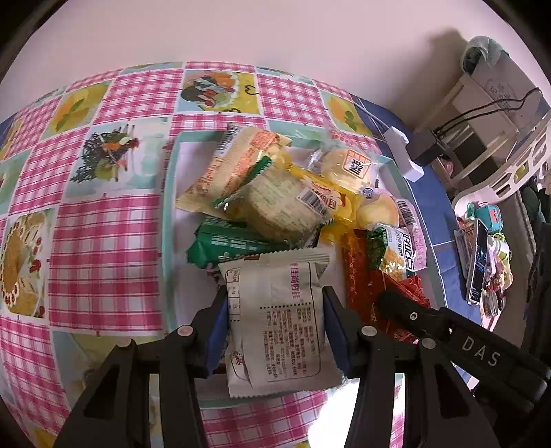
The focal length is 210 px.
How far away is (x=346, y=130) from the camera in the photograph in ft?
1.024

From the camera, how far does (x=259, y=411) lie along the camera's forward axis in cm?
12.8

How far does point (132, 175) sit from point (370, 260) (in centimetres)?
24.9

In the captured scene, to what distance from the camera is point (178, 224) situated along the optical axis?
0.166 m

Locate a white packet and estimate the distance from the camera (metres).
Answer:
(276, 321), 0.101 metres

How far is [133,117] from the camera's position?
197 mm

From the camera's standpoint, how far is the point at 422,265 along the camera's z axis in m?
0.213

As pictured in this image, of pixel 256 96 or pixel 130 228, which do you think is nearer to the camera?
pixel 130 228

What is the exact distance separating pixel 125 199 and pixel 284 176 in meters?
0.148

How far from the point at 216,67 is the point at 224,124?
159 millimetres

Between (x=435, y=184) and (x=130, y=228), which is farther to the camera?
(x=435, y=184)

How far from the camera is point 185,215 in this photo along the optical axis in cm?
17.1

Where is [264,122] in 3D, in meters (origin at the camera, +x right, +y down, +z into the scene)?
(-0.014, -0.152, 0.255)

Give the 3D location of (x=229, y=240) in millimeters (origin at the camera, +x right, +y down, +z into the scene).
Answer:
(-28, 2, 132)

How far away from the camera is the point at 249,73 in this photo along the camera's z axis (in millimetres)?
282

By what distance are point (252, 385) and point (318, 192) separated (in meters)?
0.146

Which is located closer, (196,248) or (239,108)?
(196,248)

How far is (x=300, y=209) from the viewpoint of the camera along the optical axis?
13.6cm
